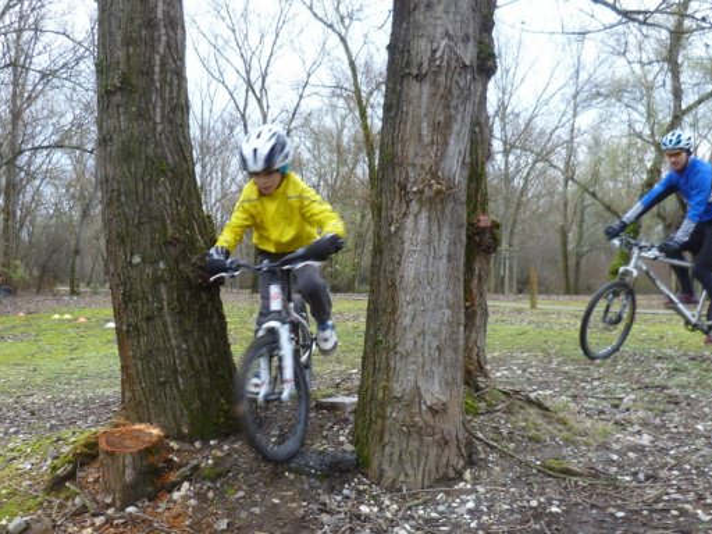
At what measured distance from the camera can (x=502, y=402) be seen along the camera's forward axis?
405cm

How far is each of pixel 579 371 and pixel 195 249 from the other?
3959mm

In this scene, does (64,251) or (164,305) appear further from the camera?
(64,251)

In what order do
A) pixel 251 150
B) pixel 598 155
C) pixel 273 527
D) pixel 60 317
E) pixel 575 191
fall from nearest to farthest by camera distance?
pixel 273 527
pixel 251 150
pixel 60 317
pixel 598 155
pixel 575 191

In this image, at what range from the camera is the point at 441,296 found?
313cm

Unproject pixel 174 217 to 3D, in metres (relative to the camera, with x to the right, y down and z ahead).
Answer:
(-1.06, -0.29, 3.49)

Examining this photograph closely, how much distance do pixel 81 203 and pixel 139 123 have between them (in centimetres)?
3663

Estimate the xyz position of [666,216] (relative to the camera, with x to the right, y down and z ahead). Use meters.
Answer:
(14.81, -2.42, 28.60)

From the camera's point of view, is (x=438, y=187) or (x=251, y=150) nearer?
(x=438, y=187)

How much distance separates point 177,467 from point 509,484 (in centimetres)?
182

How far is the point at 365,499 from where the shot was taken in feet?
10.2

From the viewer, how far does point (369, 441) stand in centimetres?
329

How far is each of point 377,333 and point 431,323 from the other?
0.32m

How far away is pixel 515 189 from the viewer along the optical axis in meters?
38.6

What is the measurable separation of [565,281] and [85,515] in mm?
38736

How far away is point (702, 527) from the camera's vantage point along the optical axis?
277 cm

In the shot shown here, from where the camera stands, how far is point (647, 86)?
24982 millimetres

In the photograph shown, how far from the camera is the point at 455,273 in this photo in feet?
10.4

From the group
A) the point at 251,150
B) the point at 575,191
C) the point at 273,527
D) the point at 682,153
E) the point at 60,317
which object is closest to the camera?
the point at 273,527

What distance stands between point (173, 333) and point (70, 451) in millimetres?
1029

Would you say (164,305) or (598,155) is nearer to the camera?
(164,305)

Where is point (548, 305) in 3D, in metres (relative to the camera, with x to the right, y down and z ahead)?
(5.89, 1.17, 18.34)

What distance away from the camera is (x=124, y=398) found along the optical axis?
11.7 ft
